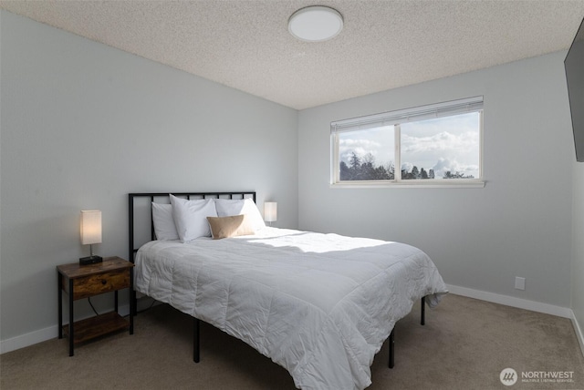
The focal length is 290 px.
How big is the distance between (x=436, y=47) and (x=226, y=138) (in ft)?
8.18

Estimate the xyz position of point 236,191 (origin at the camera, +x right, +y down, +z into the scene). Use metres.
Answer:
(-0.73, -0.04, 3.83)

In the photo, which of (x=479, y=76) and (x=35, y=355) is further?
(x=479, y=76)

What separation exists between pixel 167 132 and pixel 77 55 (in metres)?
0.96

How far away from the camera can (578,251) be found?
2.39 meters

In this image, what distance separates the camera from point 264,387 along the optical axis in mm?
1751

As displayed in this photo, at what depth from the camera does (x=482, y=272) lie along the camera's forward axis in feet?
10.5

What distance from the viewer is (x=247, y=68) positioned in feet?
10.5

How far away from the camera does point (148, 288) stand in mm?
2453

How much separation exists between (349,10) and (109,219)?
269cm

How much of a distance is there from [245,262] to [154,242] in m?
1.17

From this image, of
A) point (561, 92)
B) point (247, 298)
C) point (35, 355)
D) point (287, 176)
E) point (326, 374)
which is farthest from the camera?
point (287, 176)

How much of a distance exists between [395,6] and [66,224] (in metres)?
3.10

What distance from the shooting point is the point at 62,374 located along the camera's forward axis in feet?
6.20

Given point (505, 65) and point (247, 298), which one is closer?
point (247, 298)

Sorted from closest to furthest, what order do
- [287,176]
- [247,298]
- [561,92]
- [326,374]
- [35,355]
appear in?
[326,374]
[247,298]
[35,355]
[561,92]
[287,176]

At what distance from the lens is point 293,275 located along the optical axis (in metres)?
1.70

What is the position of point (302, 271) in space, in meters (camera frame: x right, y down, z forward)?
(0.06, 0.47, 1.77)

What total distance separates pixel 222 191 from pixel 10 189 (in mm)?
1923

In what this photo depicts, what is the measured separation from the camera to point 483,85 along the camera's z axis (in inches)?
125

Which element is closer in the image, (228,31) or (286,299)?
(286,299)

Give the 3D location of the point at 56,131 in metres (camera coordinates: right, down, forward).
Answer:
(-1.93, -0.52, 2.38)

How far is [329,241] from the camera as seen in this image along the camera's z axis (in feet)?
9.00
